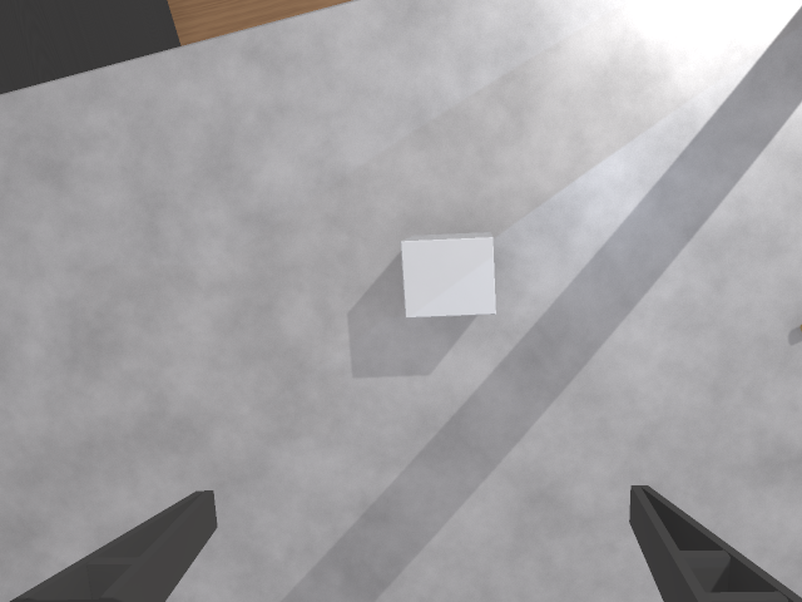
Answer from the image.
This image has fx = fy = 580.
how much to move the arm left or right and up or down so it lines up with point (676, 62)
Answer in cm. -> right by 16.7 cm; up by 15.3 cm
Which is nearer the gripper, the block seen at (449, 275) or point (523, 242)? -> the block seen at (449, 275)
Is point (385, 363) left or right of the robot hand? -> left
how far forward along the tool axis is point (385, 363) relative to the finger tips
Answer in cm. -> approximately 37.8 cm
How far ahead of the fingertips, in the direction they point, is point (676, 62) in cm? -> approximately 38.4 cm
